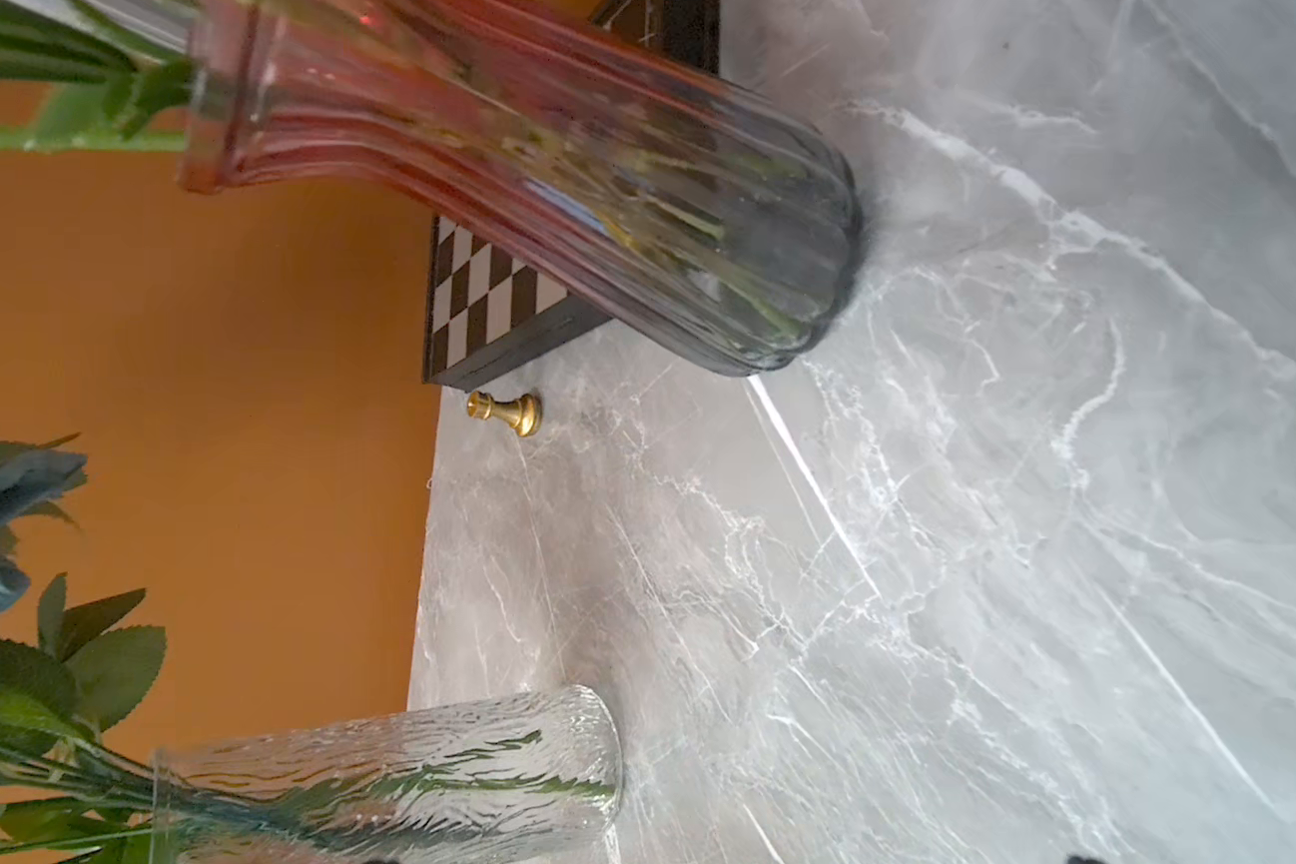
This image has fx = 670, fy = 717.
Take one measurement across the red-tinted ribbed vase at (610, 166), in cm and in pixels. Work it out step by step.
Physical size ≈ 21.5 cm
Edge pixels: (200, 24), (858, 253)
Size in the image = √((858 - 200)² + (253 - 24)²) = 697 px
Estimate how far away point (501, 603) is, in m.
0.50
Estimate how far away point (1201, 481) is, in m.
0.19
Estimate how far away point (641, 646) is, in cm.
36.9
